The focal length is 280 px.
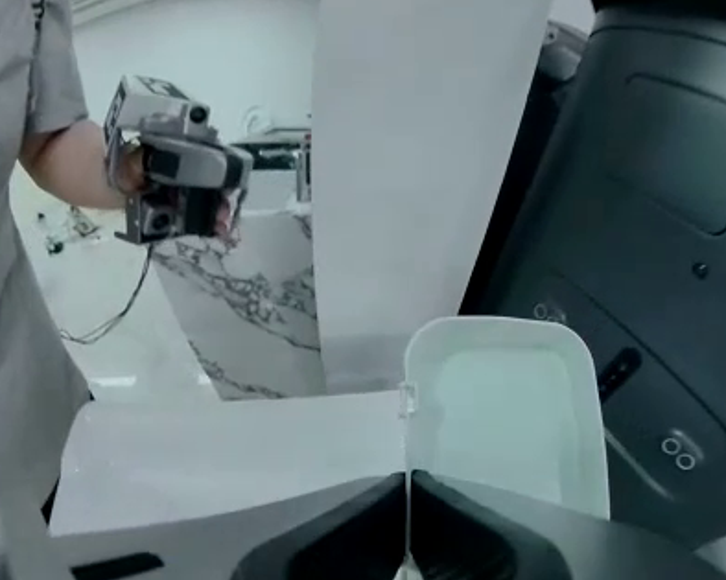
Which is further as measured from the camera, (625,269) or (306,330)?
(306,330)

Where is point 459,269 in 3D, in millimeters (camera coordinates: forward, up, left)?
(415, 34, -148)

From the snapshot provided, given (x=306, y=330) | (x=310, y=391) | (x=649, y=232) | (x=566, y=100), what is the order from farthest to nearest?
(x=310, y=391) > (x=306, y=330) > (x=566, y=100) > (x=649, y=232)

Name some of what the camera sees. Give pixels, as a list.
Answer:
- dish (505, 415)

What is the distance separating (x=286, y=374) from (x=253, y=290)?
343 mm

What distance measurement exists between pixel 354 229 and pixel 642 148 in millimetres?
340

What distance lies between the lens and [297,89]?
2670 millimetres

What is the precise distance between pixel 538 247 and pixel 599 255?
0.301ft

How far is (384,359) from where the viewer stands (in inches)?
19.56

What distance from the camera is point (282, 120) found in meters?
2.805

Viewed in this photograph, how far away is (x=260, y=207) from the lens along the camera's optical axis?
0.637m

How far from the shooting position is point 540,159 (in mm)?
318

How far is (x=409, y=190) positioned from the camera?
0.343 metres

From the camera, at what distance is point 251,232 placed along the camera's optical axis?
629mm

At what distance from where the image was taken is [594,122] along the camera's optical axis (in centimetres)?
23.3

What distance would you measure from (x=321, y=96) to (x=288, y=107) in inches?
122.38

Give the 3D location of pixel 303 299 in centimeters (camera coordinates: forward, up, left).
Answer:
(74.6, -2.3, 15.9)

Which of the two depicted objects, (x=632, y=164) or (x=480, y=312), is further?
(x=480, y=312)
